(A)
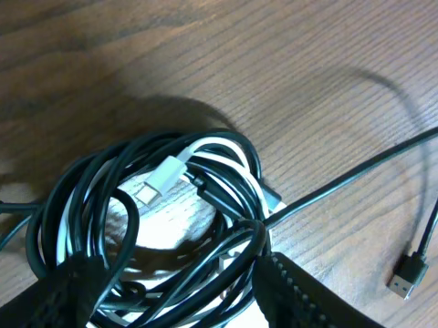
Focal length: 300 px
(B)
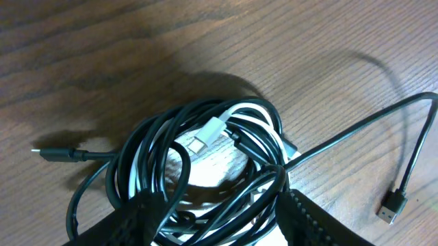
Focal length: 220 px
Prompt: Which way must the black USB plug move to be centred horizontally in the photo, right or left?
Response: Left

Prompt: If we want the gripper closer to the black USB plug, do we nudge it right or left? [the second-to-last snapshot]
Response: Right

